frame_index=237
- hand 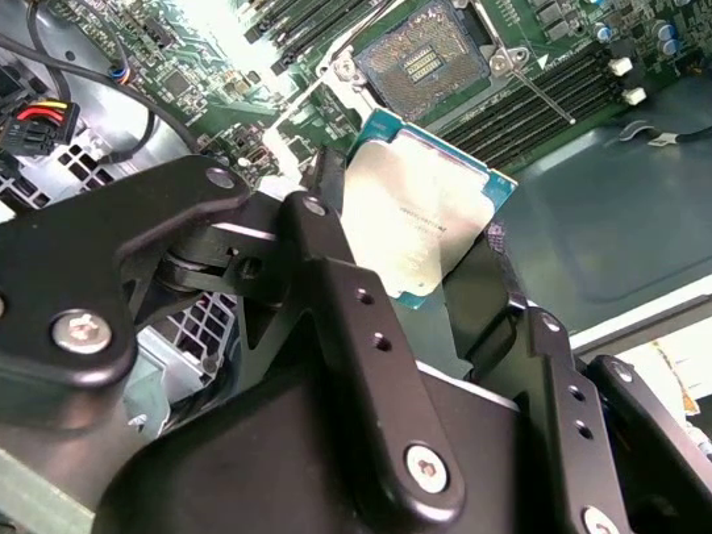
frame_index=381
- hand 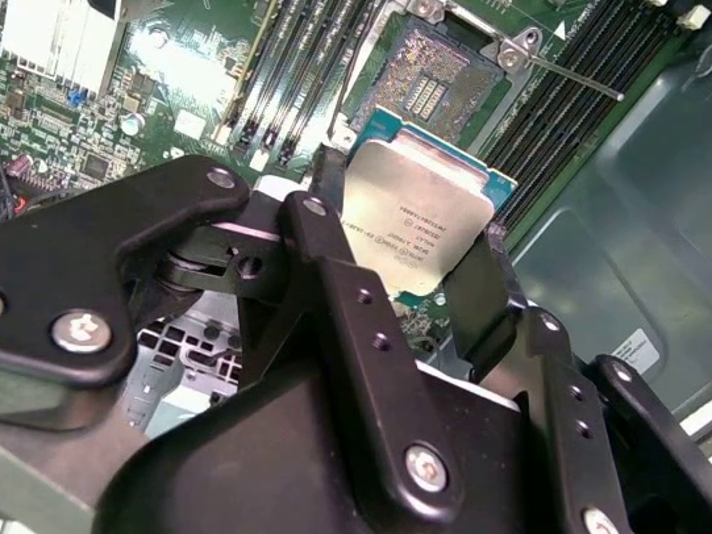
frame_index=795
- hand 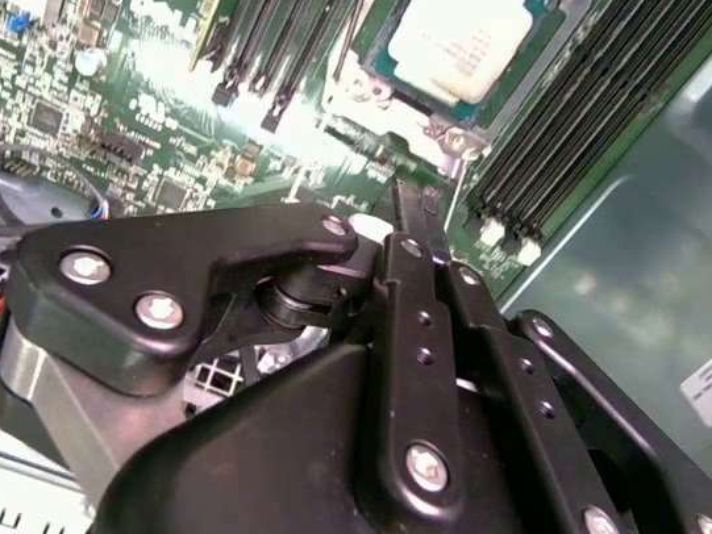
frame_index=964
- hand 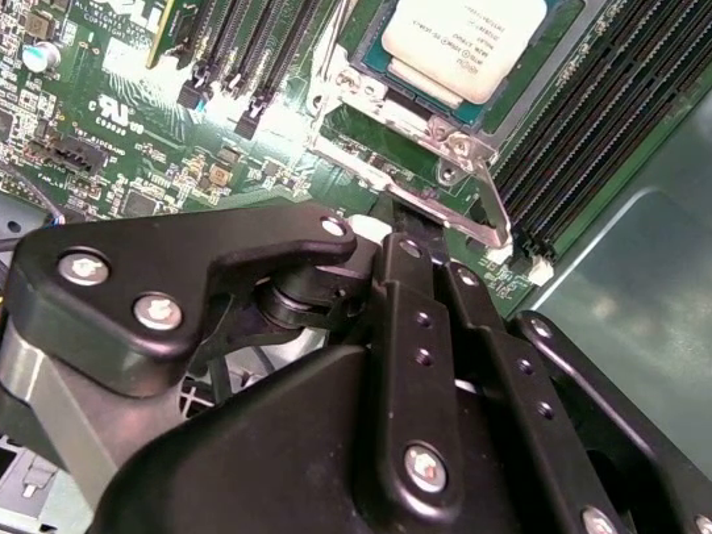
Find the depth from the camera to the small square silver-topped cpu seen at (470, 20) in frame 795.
Close to 18.5 centimeters.
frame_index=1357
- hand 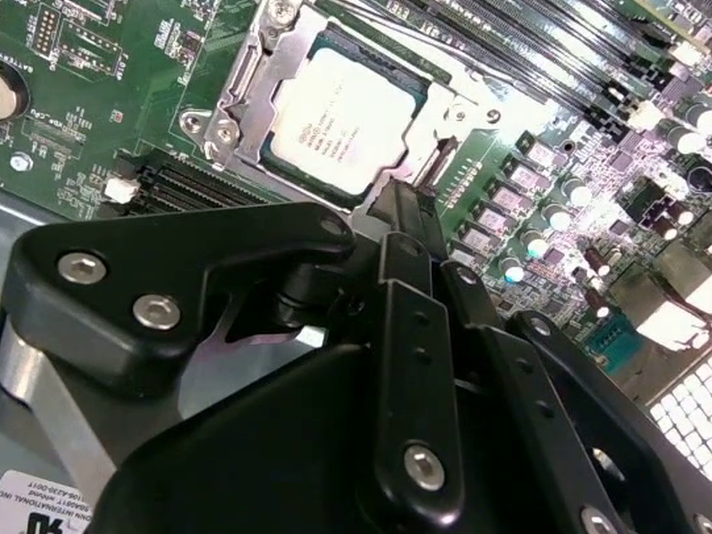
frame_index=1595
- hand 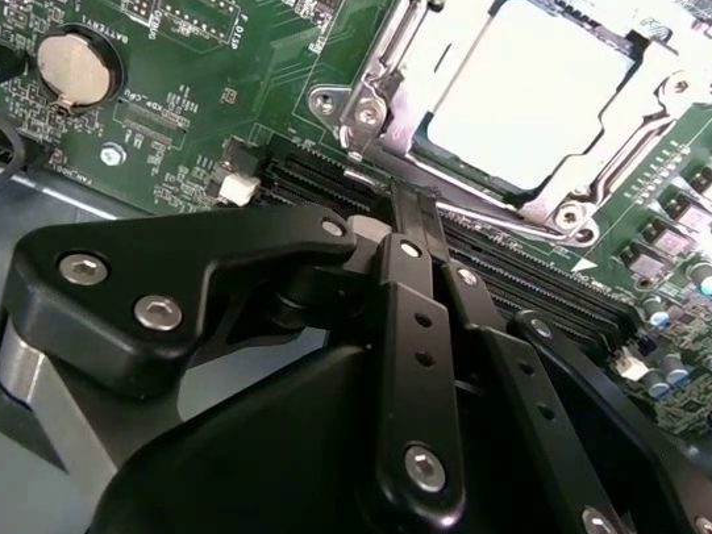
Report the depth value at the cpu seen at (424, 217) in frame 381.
It's about 14.4 centimeters away.
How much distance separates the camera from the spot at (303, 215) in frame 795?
The camera is 11.2 centimeters from the spot at (303, 215) in frame 795.
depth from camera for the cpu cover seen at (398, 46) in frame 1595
The cpu cover seen at (398, 46) in frame 1595 sits about 13.3 centimeters away.
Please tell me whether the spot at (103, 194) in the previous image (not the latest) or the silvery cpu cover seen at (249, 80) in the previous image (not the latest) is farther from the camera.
Probably the spot at (103, 194) in the previous image (not the latest).
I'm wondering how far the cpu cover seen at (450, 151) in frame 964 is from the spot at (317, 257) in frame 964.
approx 10.2 centimeters
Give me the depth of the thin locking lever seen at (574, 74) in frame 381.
Roughly 23.8 centimeters from the viewpoint.
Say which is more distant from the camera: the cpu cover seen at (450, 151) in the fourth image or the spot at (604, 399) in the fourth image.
The cpu cover seen at (450, 151) in the fourth image, it's more distant.
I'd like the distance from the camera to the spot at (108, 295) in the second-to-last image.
I'd say 7.0 centimeters.
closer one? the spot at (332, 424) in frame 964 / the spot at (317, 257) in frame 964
It looks like the spot at (332, 424) in frame 964 is nearer.
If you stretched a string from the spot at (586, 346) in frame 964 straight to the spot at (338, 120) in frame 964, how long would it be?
Looks like 12.3 centimeters.
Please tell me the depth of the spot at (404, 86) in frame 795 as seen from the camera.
Estimated at 20.2 centimeters.
